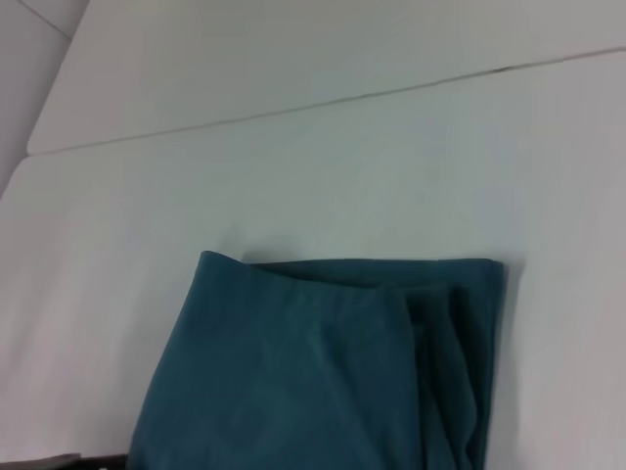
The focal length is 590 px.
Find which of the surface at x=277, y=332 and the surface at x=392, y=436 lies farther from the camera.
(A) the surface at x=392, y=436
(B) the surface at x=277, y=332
B
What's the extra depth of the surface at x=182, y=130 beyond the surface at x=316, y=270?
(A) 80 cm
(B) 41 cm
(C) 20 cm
C
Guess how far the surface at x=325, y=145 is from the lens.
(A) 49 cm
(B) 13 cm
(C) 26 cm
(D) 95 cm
A
